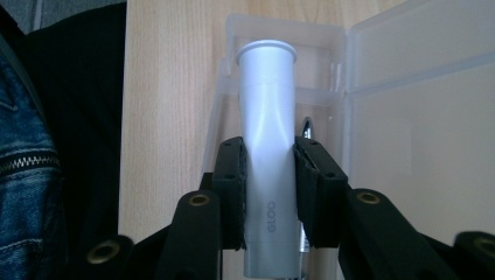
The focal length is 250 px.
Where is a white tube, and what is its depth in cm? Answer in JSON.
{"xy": [266, 55], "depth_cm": 9.2}
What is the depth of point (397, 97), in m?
0.161
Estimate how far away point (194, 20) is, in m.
0.169
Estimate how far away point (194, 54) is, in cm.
16.4
